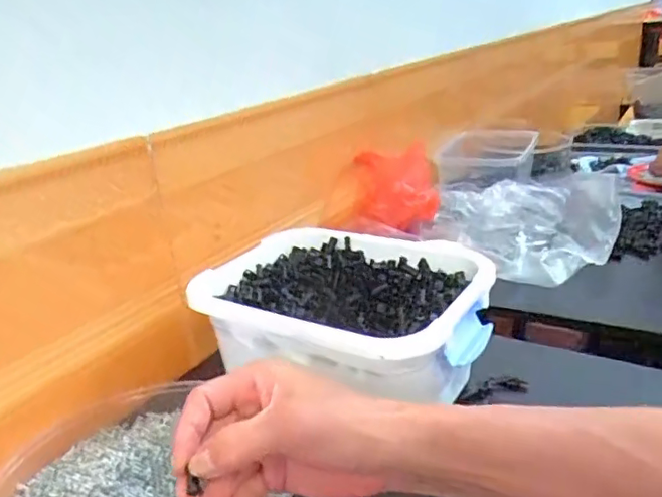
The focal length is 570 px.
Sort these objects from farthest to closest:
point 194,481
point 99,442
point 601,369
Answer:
point 601,369 → point 99,442 → point 194,481

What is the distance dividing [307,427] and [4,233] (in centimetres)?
29.5

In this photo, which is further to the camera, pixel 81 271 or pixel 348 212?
pixel 348 212

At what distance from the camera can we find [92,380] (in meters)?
0.520

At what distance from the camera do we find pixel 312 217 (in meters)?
0.813

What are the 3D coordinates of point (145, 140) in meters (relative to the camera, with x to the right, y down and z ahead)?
(-0.174, -0.101, 0.533)

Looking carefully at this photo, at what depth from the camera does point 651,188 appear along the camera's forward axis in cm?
99.2

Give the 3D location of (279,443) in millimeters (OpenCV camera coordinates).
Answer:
(-28, 106, 311)

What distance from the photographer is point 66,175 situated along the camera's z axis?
0.477m

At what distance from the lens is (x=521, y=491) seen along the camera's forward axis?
1.100 ft

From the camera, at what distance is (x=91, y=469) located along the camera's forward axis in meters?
0.441

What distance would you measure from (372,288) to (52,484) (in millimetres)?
326

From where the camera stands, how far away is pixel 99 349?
0.530 metres

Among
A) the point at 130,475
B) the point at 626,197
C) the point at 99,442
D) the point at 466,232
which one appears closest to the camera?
the point at 130,475

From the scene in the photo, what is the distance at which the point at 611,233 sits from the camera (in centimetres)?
77.8

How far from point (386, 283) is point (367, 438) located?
0.265m

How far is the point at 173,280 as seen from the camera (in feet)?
1.947

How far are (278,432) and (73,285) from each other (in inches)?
11.27

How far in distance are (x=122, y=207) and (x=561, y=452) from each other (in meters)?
0.418

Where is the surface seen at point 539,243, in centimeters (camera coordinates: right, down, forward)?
(29.6, -0.6, 80.9)

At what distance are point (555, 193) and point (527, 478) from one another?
1.943 ft

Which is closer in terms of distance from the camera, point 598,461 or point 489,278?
point 598,461

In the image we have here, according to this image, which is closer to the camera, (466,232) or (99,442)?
(99,442)
